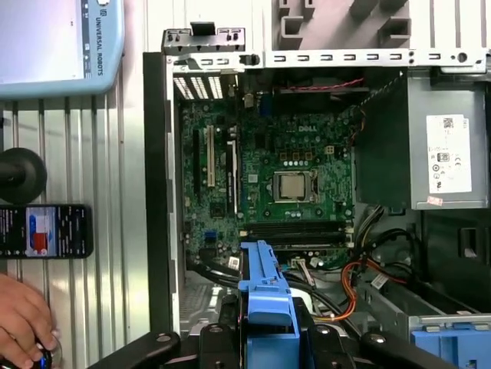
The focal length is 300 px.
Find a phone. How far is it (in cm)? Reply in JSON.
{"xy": [44, 231], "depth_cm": 43.9}
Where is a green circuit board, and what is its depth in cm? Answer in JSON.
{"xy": [294, 157], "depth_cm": 43.2}
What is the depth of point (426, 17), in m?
0.46
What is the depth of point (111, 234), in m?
0.45
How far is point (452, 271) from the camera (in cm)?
38.5
